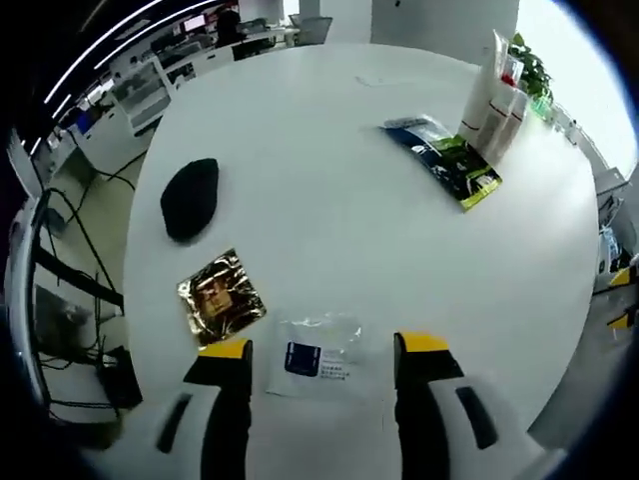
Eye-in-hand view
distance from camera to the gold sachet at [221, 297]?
14.6 centimeters.
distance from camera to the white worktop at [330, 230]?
17.0 centimeters.
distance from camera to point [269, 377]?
11.9 centimeters.
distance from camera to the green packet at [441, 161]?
20.2 centimeters.
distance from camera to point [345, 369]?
12.1 centimeters.
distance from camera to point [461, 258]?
15.3 centimeters.
